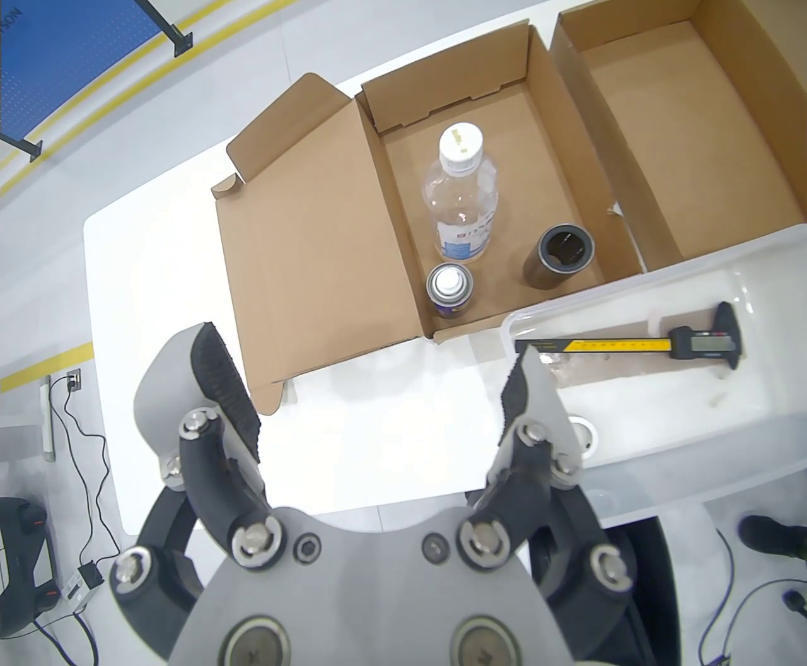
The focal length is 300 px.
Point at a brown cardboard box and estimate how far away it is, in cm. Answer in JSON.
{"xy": [326, 225], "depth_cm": 37.7}
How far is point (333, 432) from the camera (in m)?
0.404
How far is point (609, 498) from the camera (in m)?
0.274
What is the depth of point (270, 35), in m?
1.508
